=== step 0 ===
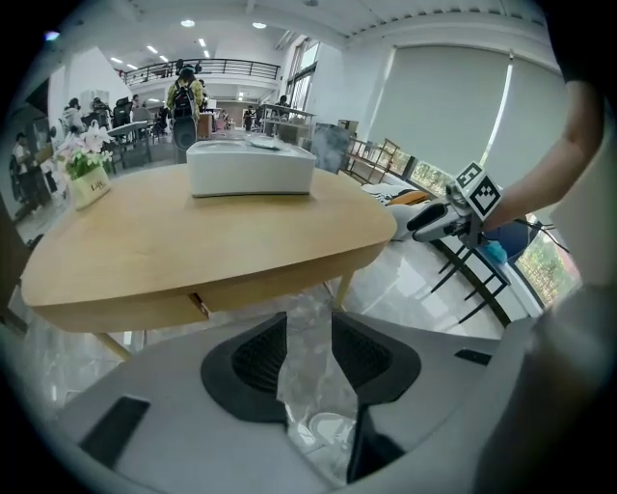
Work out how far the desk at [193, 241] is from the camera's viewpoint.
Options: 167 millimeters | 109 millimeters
167 millimeters
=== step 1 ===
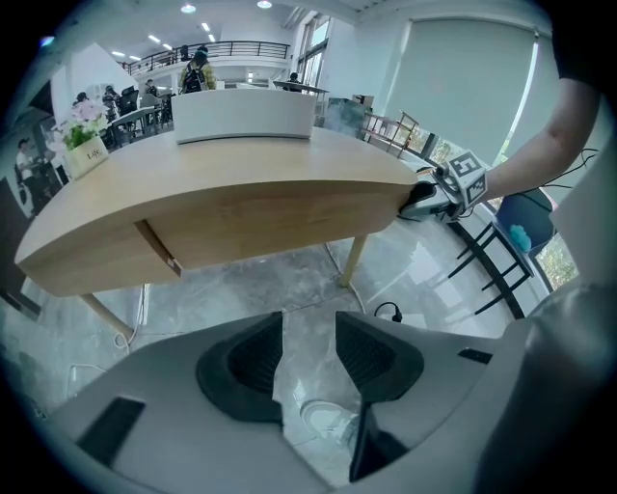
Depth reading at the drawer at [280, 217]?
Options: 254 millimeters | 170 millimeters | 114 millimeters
170 millimeters
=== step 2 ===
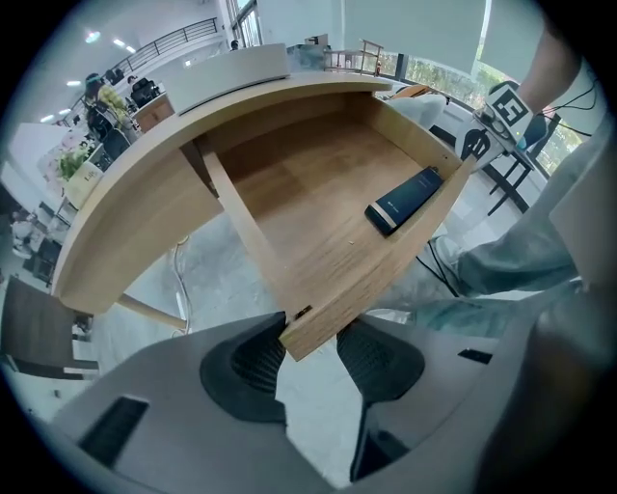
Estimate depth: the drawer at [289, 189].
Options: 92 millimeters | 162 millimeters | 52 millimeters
162 millimeters
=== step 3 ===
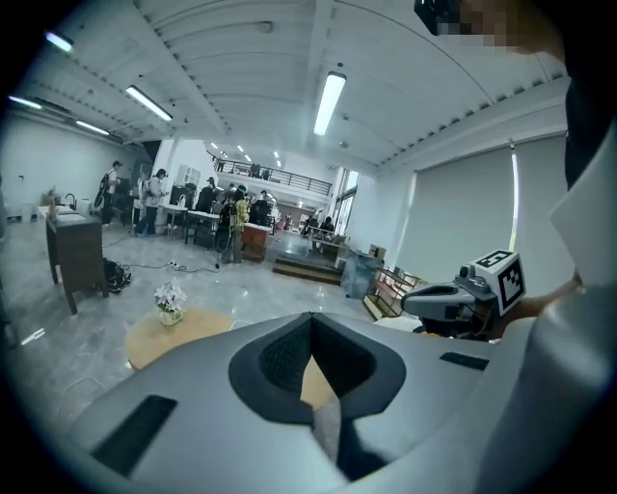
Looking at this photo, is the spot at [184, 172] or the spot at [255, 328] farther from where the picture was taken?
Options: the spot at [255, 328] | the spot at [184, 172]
the spot at [184, 172]
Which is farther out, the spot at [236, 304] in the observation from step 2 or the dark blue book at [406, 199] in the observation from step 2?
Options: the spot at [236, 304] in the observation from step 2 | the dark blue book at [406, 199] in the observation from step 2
the spot at [236, 304] in the observation from step 2
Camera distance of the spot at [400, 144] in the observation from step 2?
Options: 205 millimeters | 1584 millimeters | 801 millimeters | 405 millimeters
205 millimeters
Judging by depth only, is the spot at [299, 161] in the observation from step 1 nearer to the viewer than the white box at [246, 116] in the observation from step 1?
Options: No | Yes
Yes
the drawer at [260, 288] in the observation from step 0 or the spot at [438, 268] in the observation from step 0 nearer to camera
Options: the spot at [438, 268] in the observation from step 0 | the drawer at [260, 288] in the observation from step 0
the drawer at [260, 288] in the observation from step 0
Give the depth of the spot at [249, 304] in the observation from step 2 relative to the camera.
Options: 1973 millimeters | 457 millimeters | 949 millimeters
457 millimeters
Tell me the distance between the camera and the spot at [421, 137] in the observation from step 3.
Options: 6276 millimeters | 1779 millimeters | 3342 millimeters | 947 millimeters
1779 millimeters
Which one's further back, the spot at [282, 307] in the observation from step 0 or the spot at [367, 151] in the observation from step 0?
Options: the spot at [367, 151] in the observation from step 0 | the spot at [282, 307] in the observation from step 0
the spot at [367, 151] in the observation from step 0
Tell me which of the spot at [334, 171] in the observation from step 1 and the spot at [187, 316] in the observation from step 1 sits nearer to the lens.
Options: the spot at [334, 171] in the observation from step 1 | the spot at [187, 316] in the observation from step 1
the spot at [334, 171] in the observation from step 1
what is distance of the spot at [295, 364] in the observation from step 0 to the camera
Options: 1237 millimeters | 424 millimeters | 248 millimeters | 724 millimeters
424 millimeters
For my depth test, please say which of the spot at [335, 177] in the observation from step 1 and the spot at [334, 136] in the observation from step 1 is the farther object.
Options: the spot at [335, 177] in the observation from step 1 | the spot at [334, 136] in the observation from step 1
the spot at [334, 136] in the observation from step 1
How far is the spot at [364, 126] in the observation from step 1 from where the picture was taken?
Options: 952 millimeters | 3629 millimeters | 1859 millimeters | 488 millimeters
1859 millimeters
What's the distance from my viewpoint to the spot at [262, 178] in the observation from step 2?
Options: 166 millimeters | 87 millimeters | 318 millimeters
166 millimeters
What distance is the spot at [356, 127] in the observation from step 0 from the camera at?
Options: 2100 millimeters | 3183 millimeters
2100 millimeters
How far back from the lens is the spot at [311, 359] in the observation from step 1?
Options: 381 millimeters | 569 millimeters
381 millimeters
